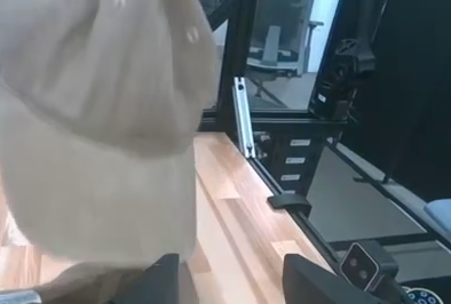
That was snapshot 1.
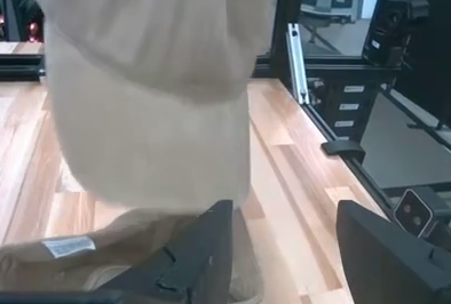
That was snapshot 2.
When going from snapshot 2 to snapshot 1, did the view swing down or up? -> Up.
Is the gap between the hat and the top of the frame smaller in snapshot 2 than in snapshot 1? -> Yes.
